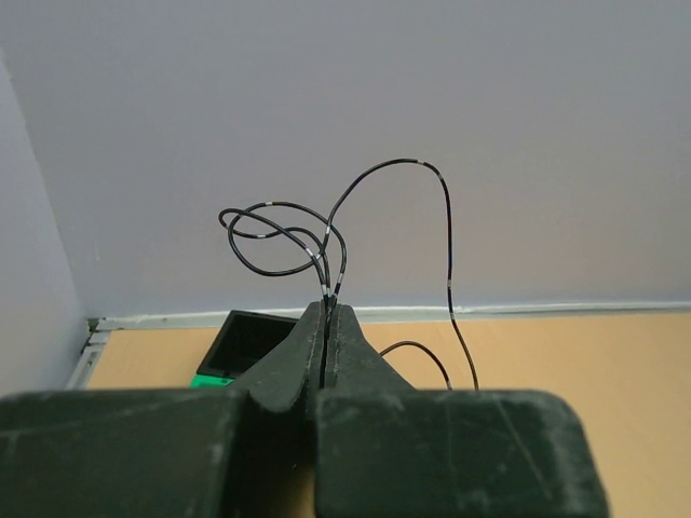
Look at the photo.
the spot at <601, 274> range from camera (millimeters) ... 775
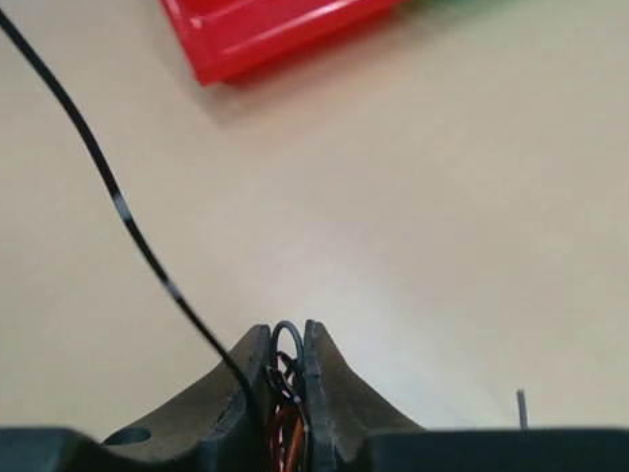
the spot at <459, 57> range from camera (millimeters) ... 262
